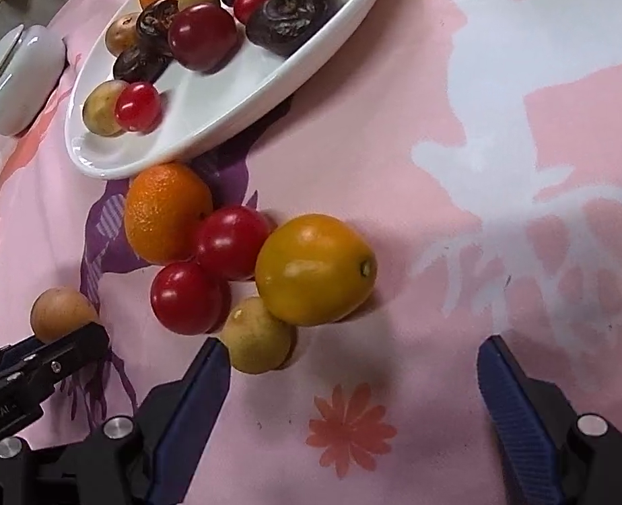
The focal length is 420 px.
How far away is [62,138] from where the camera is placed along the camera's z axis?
0.313 m

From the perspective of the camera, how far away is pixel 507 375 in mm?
90

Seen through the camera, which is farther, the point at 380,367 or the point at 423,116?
the point at 423,116

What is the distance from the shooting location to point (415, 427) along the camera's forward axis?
125mm

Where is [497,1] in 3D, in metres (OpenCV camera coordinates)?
(0.085, -0.118, 0.154)

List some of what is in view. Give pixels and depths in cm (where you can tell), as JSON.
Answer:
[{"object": "yellow-orange fruit", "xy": [314, 279], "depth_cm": 12.5}, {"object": "small yellow fruit", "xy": [257, 335], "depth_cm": 14.0}, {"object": "plate", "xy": [200, 127]}]

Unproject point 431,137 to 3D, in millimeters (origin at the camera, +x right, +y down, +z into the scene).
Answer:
(47, -45, 152)

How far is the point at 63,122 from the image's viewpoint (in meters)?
0.323

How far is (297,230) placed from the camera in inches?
5.17

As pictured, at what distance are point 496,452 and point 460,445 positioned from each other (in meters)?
0.012

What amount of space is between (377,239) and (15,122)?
456 mm

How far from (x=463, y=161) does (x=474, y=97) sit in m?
0.029

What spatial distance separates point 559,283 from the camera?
114mm

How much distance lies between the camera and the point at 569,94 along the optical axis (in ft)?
0.413

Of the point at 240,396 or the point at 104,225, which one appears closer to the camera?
the point at 240,396

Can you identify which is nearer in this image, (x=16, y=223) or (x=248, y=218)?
(x=248, y=218)

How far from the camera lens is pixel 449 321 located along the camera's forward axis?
130mm

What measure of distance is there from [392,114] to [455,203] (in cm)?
5.0
